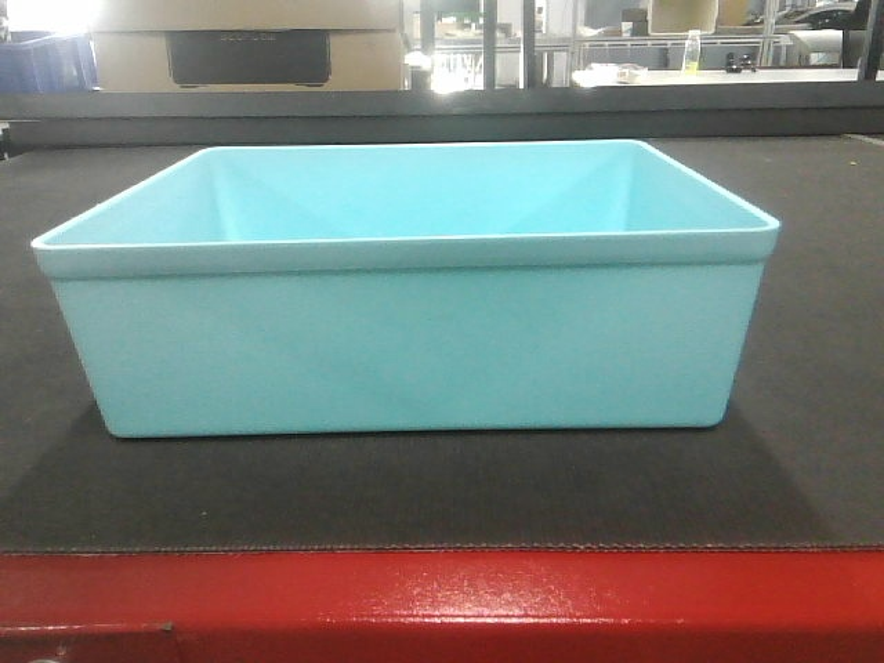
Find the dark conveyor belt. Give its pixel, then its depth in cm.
(794, 462), 30.2 cm
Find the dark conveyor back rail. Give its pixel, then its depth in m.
(743, 111), 1.041 m
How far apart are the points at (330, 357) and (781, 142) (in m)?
0.946
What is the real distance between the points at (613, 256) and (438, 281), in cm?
7.5
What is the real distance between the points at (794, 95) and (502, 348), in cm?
95.0
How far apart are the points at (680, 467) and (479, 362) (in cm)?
10.1
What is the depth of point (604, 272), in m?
0.290
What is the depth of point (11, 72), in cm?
174.6
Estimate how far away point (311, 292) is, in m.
0.297
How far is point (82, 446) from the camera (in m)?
0.332
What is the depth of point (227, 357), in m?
0.309
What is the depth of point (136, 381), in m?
0.316
